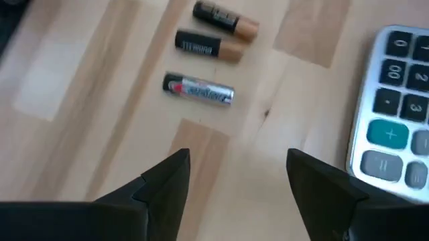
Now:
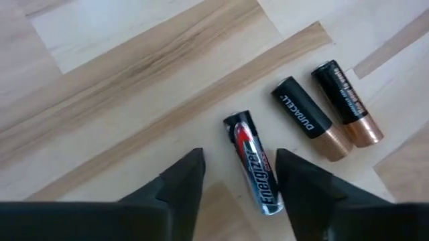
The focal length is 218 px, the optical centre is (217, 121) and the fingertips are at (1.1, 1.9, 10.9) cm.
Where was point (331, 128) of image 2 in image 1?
[221, 42]
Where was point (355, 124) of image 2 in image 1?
[237, 29]
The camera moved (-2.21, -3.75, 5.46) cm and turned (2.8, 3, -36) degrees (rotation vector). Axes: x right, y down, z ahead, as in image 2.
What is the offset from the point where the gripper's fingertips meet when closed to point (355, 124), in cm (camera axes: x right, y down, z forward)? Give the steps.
Same point in image 1: (237, 29)
Lens distortion: small
With the camera's turn undone = (237, 29) rotated by (-2.8, -3, 36) degrees = (272, 66)
Parallax in x = 272 - 355 = -83 px
Pixels from centre = 272 - 217 = 55 px
Depth = (focal length · move right - pixels from centre · move ahead) / parallax = (218 · (-2.21) - 55 · 5.46) / (-83) = (-481.78 - 300.3) / (-83) = -782.08 / (-83) = 9.4 cm
Right of the camera = (x - centre x) · depth / focal length = (355 - 217) · 9.4 / 218 = 6.0 cm
Down from the camera = (y - centre y) · depth / focal length = (124 - 121) · 9.4 / 218 = 0.1 cm
From the fingertips = (right, down, depth) - fingertips = (6.0, 0.1, 9.4) - (1.1, 1.9, 10.9) = (4.9, -1.8, -1.5) cm
Is that point where the fingertips would close? no
